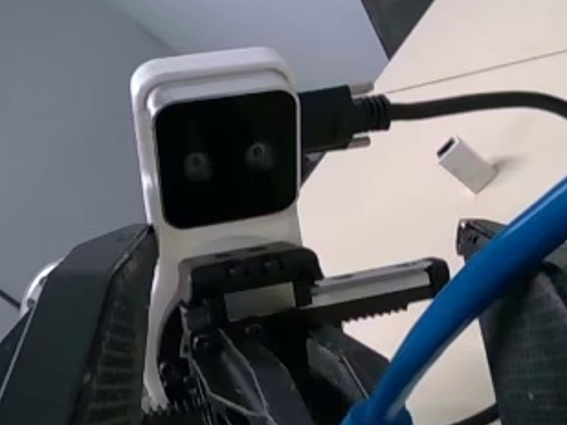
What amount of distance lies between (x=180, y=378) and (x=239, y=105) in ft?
0.265

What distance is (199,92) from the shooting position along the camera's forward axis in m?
0.188

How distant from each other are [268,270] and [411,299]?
0.044 meters

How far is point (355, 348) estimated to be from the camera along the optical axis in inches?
7.12

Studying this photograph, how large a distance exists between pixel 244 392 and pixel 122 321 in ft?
0.305

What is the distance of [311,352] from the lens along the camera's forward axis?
0.191m

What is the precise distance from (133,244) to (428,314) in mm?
36

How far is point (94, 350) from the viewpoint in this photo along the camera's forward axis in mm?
66

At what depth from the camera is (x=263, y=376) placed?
0.162 metres

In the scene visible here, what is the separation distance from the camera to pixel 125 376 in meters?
0.075

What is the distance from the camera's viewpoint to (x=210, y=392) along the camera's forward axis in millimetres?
177

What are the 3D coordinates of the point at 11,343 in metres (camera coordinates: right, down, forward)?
(-0.025, 0.012, 0.067)

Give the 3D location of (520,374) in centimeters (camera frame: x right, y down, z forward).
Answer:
(2.6, 1.8, 8.3)

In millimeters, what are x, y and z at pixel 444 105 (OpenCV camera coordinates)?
(54, -36, 249)

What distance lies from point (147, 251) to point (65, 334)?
0.025 meters

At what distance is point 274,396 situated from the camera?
0.150m

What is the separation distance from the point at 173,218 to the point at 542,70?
0.365 m

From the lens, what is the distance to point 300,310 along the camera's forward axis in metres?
0.199
